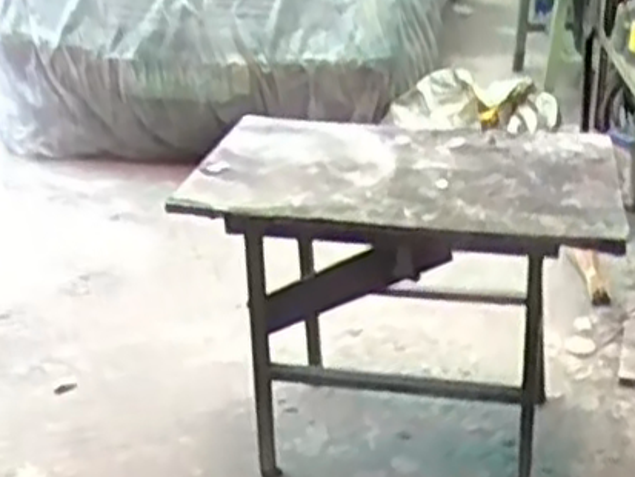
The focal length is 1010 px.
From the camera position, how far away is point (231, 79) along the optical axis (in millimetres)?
2640

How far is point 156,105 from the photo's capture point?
2.717 metres

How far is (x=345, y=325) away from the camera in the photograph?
241.9 cm

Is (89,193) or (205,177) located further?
(89,193)

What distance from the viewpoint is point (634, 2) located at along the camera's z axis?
259.3 centimetres

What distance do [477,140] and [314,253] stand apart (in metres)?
0.378

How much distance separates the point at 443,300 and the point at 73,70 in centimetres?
101.6

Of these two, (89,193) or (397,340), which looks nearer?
(397,340)

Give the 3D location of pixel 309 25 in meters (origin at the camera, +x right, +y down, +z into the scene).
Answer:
(-0.017, -0.507, 2.413)

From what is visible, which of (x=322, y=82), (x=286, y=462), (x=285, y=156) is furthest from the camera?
(x=322, y=82)

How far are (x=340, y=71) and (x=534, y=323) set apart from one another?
923 mm

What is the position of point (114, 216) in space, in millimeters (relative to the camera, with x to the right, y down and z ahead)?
(-555, -61, 2814)

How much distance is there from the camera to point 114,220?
2803mm

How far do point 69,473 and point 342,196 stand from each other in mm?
898

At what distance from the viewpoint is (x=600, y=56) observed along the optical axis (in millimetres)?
2725

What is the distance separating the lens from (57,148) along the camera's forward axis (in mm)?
2839

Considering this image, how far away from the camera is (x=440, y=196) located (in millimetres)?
1761

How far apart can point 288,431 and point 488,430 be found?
462 millimetres

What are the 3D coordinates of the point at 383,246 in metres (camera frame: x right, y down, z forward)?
(0.120, 0.015, 1.816)

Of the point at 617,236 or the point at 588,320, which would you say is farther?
the point at 588,320

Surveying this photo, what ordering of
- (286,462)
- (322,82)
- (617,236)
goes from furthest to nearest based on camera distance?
(322,82) > (286,462) > (617,236)

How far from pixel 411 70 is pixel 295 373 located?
112.4 cm

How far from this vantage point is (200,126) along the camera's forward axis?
2890mm
